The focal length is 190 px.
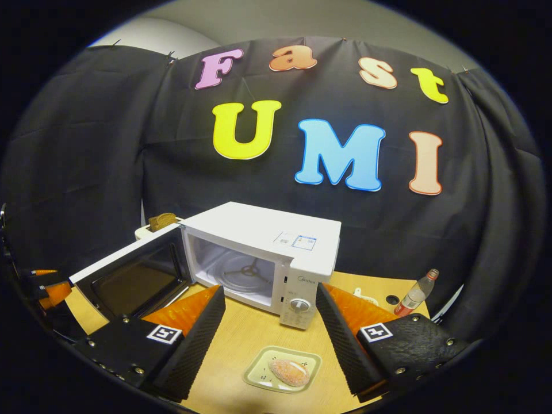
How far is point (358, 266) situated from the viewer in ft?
2.39

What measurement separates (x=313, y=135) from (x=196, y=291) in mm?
763

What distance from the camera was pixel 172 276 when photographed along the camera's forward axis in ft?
1.46

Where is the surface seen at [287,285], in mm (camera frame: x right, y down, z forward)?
(25, 178, 338)

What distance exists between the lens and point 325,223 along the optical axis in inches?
21.50

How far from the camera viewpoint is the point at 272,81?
0.65m

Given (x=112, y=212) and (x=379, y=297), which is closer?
(x=379, y=297)

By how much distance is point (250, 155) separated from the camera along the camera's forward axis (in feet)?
2.47

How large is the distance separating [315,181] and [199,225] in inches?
18.66

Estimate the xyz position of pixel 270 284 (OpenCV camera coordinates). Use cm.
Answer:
(-1.5, 26.0, 49.6)

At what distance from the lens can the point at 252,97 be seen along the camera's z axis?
69.3cm

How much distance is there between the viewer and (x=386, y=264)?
0.68 meters

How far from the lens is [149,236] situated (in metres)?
0.36

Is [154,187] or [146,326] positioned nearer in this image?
[146,326]

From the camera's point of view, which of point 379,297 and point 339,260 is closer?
point 379,297

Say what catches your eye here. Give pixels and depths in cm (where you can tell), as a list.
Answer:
- microwave oven [269, 253]: 36.7 cm
- plate [255, 373]

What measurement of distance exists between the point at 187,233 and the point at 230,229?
0.13 m

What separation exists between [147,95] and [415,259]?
5.863ft
